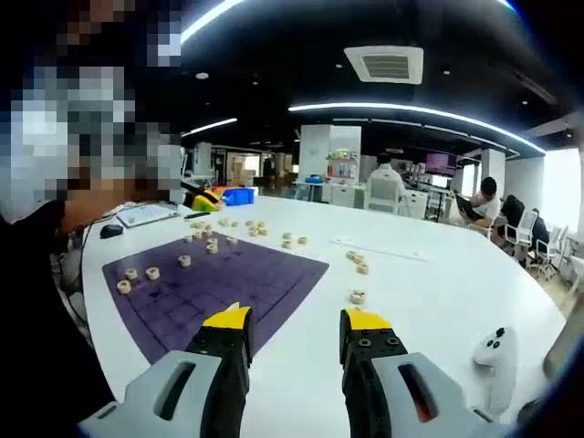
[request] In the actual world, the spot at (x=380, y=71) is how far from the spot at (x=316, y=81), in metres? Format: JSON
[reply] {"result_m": 1.197}
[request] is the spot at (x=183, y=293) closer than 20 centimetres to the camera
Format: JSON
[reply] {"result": false}
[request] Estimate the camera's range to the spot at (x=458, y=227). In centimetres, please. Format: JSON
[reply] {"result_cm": 77.0}
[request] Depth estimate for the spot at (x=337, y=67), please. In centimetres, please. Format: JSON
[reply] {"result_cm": 204.4}
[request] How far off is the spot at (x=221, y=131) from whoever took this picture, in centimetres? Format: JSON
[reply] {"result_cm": 476.0}
